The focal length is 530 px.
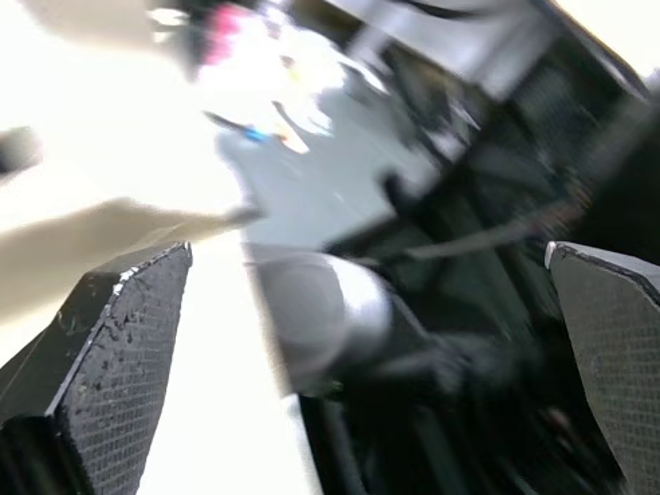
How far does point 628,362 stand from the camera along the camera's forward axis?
8.0 cm

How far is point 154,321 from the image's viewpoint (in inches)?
3.33

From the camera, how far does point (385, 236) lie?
0.631 m

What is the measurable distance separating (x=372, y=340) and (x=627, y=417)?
28.7 cm

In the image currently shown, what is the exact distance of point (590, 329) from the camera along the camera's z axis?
0.091 m

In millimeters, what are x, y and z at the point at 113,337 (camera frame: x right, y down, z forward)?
(-29, 12, 70)

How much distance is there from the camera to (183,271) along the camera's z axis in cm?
10.3

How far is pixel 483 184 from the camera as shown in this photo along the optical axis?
1.705 feet

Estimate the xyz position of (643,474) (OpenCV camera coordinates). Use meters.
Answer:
(0.045, 0.032, 0.077)

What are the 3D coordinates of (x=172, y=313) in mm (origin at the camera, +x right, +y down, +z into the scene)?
(-29, 12, 96)

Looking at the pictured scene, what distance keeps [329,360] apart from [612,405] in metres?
0.283

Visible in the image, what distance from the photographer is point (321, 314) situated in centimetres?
36.2

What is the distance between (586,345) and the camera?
93mm

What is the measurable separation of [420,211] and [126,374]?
0.546 meters

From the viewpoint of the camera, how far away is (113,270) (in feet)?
0.255

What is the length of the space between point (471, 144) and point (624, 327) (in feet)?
1.576

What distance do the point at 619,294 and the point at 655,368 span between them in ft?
0.042
